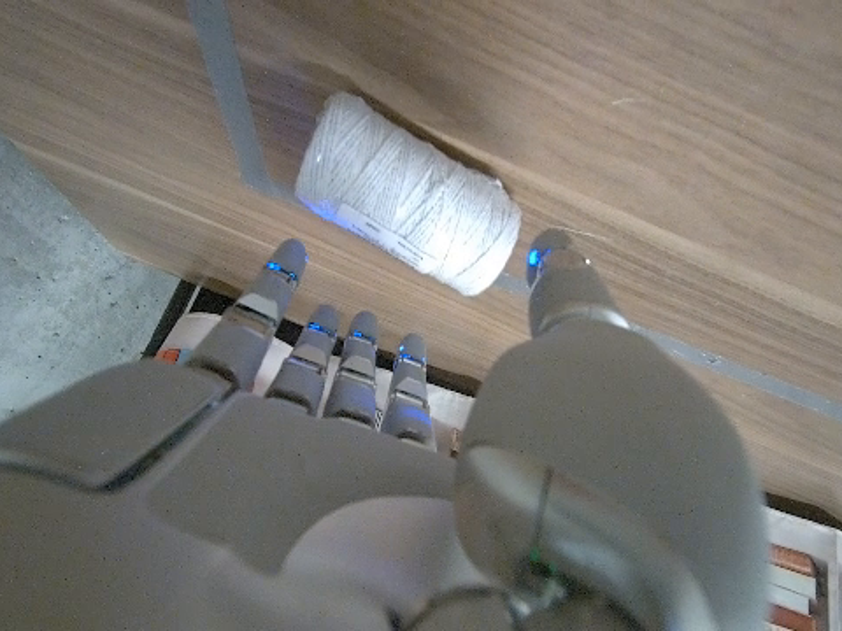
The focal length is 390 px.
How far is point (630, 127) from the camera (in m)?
0.154
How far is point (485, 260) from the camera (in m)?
0.182
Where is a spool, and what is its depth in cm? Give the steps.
Location: (428, 209)
Edges: (310, 140), (510, 253)
Span in pixels = √((510 − 310)² + (253 − 140)²) = 230 px
True span ≈ 9.8 cm
Depth = focal length × true span ÷ span in pixels = 390 × 9.8 ÷ 230 = 16.6 cm
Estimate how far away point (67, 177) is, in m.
0.345
